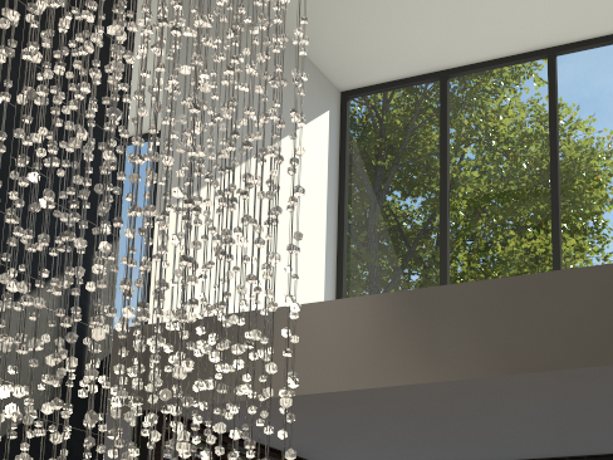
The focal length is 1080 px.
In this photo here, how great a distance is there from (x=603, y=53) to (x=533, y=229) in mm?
1417

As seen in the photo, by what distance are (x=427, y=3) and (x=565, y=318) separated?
3471 millimetres

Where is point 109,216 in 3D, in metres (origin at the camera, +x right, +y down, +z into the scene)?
(-1.06, -0.05, 6.13)

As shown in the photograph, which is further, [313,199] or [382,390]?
[313,199]

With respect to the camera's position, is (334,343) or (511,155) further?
(511,155)

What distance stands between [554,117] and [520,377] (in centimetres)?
341

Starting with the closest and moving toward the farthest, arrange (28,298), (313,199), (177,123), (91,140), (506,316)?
1. (28,298)
2. (91,140)
3. (506,316)
4. (177,123)
5. (313,199)

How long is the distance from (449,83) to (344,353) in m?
3.67

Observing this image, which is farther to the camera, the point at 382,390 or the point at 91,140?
the point at 382,390

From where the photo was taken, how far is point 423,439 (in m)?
6.64

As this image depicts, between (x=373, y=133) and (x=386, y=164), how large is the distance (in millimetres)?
301

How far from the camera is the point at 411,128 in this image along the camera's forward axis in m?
8.69

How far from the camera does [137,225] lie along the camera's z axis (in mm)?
6340

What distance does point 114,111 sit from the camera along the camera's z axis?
13.1ft

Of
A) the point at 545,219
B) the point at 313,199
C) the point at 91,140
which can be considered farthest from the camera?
the point at 313,199

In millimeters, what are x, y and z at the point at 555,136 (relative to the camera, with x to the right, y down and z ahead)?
(1840, -684, 8030)

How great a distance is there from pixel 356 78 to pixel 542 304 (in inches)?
162

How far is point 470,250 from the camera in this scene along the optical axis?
8.06 metres

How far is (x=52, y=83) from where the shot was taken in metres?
5.90

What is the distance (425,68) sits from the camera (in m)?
8.71

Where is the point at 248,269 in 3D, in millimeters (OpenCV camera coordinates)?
(-383, 274, 7344)

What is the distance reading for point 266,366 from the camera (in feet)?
13.2

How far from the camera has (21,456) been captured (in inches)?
158
